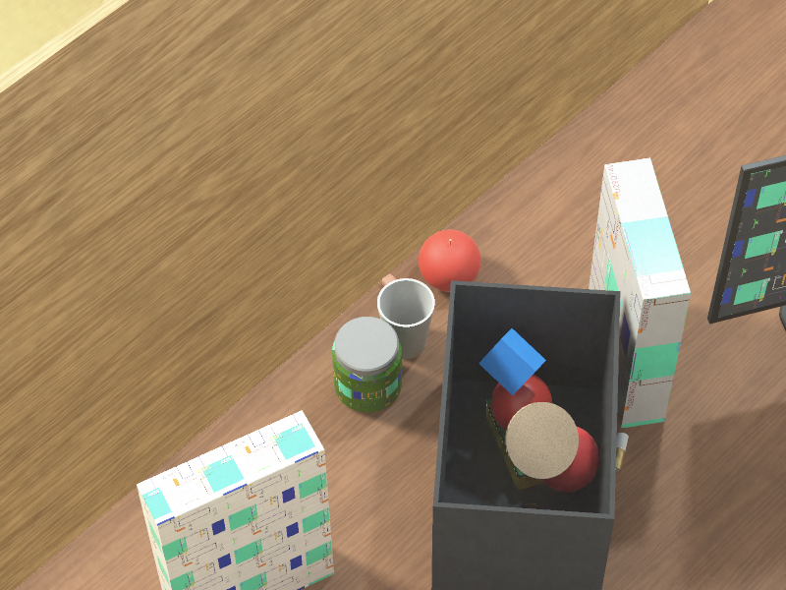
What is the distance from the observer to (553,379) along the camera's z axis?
2572mm

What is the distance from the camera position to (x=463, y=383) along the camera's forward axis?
2589mm

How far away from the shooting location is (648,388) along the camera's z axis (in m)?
2.48

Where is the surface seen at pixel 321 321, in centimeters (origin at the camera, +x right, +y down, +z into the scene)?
(-11.7, 4.3, 335.7)

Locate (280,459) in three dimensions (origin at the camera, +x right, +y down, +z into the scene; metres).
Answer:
(-0.120, 0.176, 2.183)

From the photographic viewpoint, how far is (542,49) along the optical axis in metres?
3.35

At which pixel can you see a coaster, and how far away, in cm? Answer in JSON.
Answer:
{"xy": [541, 440], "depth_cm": 238.9}

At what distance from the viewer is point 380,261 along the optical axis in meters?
3.38

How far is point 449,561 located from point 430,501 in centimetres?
14.9

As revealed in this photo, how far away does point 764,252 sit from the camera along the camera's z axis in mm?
2357

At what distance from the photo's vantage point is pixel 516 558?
2.34 metres

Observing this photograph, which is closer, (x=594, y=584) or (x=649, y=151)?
(x=594, y=584)

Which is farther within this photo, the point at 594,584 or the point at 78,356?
the point at 78,356

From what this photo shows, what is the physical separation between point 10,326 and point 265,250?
515mm

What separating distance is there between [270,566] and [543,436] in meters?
0.35

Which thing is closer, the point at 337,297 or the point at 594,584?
the point at 594,584

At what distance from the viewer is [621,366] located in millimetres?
2492

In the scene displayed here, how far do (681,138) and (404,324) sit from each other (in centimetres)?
53.4
